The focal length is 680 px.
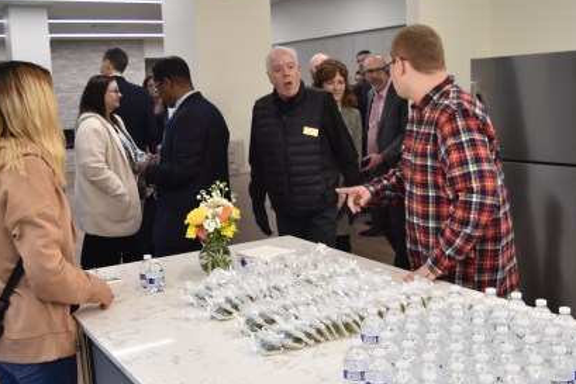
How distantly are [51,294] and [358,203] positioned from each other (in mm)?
1090

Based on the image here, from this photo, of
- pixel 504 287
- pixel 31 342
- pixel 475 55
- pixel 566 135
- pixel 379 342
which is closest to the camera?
pixel 379 342

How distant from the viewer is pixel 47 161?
76.0 inches

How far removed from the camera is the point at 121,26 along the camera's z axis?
1354cm

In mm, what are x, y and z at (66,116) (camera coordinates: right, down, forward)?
(-5011, -1722, 15598)

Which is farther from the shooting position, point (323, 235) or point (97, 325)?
point (323, 235)

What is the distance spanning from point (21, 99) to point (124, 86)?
8.56 feet

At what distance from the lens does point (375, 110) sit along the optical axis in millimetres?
4768

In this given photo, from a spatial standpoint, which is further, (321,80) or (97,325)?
(321,80)

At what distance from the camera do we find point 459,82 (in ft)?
15.1

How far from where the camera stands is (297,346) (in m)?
1.75

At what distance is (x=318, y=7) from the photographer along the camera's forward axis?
10.3 m

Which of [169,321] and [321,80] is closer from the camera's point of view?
[169,321]

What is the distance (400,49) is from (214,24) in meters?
1.97

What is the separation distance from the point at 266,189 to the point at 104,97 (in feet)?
3.12

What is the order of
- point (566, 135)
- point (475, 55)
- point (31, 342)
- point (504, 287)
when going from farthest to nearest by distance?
point (475, 55), point (566, 135), point (504, 287), point (31, 342)

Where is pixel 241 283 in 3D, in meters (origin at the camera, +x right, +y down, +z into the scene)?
(-0.15, 0.29, 2.16)

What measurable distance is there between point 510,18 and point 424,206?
2.69 m

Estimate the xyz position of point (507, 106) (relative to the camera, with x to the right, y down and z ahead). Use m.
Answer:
(1.23, -0.48, 3.78)

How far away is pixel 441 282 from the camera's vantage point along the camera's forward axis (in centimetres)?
218

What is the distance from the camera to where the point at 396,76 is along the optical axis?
233cm

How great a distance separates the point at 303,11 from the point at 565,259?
7.98m

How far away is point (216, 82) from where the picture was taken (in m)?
4.07
